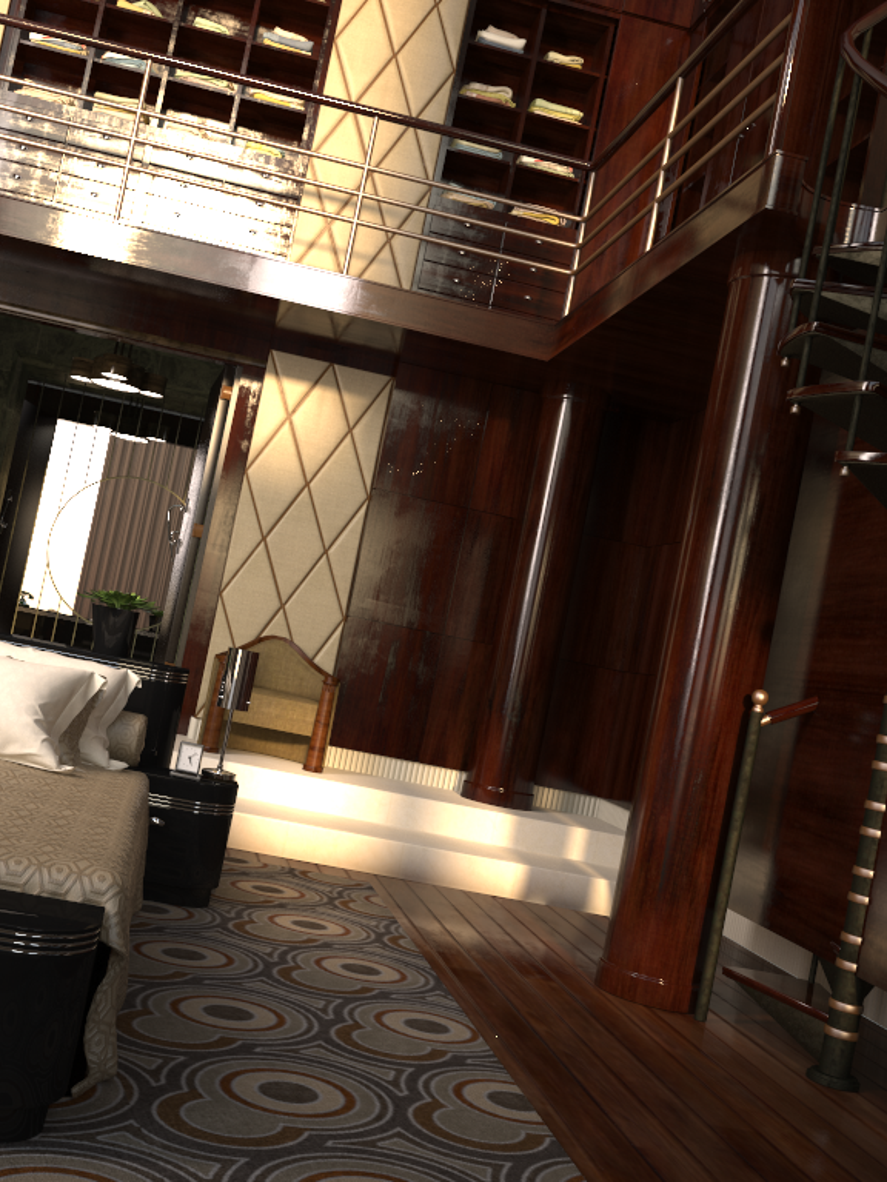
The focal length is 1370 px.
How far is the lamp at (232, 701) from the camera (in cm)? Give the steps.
Opposite edges: (243, 647), (217, 778)
Actual size ≈ 39.7 cm
Apparent size = sqrt((243 - 217)^2 + (778 - 647)^2) = 134 px
Depth = focal length * actual size / apparent size = 1370 * 39.7 / 134 = 405.9 cm
